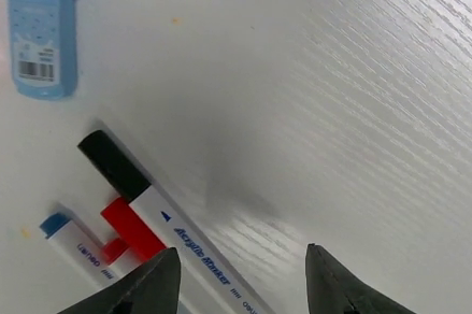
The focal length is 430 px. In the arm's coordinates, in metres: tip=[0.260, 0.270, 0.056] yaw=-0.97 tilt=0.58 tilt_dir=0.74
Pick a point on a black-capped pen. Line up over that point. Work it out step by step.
Black-capped pen: pixel (189, 247)
Spot straight below the gripper: (251, 225)
Offset right in the picture ≈ -0.027 m
Offset up in the picture ≈ -0.011 m
Picture right, in the arm's axes = (cos(yaw), sin(yaw)) = (cos(-0.97), sin(-0.97)) = (0.565, -0.825)
Picture up, in the arm's axes = (-sin(yaw), cos(yaw)) = (0.825, 0.565)
Move = offset right * picture right + offset up * picture up = -0.027 * (0.565, -0.825) + (-0.011) * (0.825, 0.565) = (-0.024, 0.016) m
Goal = tip + move = (0.260, 0.270) + (-0.024, 0.016) = (0.236, 0.286) m
Distance to move = sqrt((-0.024)^2 + 0.016^2) = 0.029 m
Lined up already (within 0.02 m)? 0.029 >= 0.02, so no
